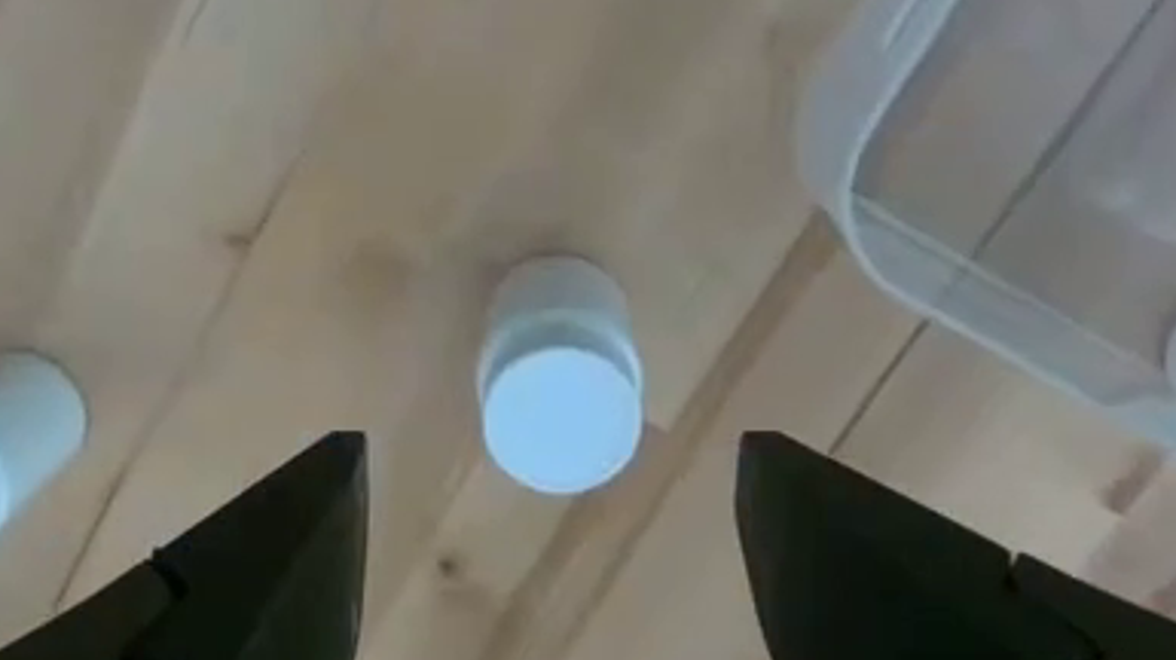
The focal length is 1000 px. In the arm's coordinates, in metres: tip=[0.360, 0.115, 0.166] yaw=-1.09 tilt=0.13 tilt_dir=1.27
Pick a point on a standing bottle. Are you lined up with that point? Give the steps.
Standing bottle: pixel (563, 377)
Spot straight below the gripper: (574, 218)
Offset right in the image ≈ -0.002 m
Offset up in the image ≈ -0.024 m
Image right, in the arm's axes = (cos(yaw), sin(yaw)) = (cos(-1.09), sin(-1.09)) = (0.462, -0.887)
Image up, in the arm's axes = (-sin(yaw), cos(yaw)) = (0.887, 0.462)
Move = offset right * image right + offset up * image up = -0.002 * (0.462, -0.887) + (-0.024) * (0.887, 0.462) = (-0.022, -0.009) m
Goal = tip + move = (0.360, 0.115) + (-0.022, -0.009) = (0.338, 0.106) m
Length of the move = sqrt((-0.022)^2 + (-0.009)^2) = 0.024 m
Lined up (within 0.02 m)? 0.024 >= 0.02, so no
